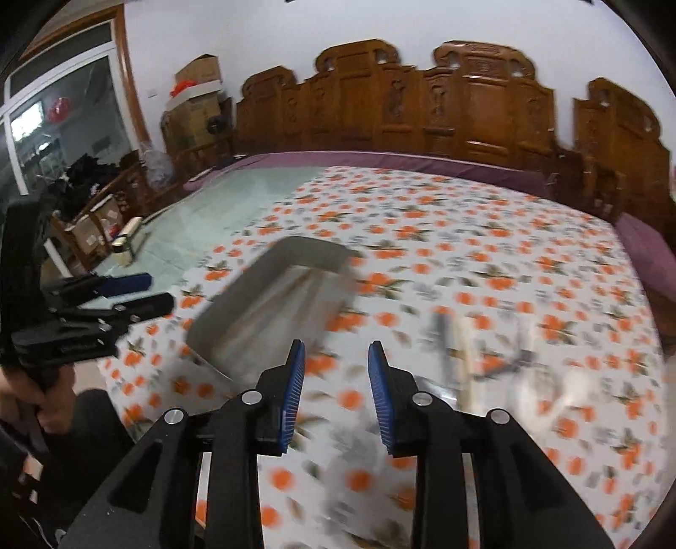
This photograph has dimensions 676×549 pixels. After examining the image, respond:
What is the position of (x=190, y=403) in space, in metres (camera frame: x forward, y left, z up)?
(0.241, 0.167, -0.135)

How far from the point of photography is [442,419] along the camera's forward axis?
6.6cm

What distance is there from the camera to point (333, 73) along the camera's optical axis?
1129 millimetres

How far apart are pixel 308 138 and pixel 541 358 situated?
1.622 meters

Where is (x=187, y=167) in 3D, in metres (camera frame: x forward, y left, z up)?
(1.532, 1.081, 0.857)

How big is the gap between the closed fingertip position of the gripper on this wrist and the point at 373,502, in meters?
0.145

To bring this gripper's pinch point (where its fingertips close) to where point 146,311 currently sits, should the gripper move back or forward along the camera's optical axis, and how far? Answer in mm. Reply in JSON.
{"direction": "forward", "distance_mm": 20}

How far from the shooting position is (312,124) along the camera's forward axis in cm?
137.3

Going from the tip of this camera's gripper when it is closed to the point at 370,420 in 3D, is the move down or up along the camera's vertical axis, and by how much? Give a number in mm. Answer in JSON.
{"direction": "down", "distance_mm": 87}

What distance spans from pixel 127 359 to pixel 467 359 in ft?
1.522

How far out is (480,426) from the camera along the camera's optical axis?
6.7 cm

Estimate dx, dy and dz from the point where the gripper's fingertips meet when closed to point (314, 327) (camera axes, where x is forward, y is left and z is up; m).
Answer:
(0.171, 0.027, -0.013)

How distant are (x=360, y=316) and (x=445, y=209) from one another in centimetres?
31.2

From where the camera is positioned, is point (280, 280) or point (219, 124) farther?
point (219, 124)

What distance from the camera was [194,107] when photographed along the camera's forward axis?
1.403m

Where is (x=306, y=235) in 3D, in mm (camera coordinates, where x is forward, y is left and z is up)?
(460, 53, 89)

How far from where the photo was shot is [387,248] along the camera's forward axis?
1.309ft

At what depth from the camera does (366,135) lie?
1.240 m

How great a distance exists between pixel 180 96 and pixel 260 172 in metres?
1.470

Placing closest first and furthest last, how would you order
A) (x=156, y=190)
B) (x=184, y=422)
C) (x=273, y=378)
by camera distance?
(x=184, y=422)
(x=273, y=378)
(x=156, y=190)

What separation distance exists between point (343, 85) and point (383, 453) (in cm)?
159.4

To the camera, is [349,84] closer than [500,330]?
No

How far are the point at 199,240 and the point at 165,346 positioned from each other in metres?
0.314

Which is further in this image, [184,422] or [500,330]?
[500,330]

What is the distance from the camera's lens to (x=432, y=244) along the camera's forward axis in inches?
15.30

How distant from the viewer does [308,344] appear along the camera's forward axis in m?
0.268

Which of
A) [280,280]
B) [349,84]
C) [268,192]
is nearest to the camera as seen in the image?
[280,280]
